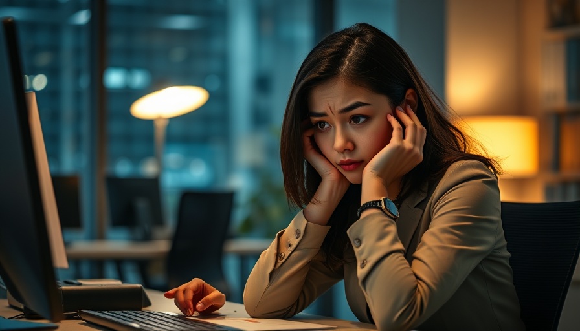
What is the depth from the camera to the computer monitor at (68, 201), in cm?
398.0
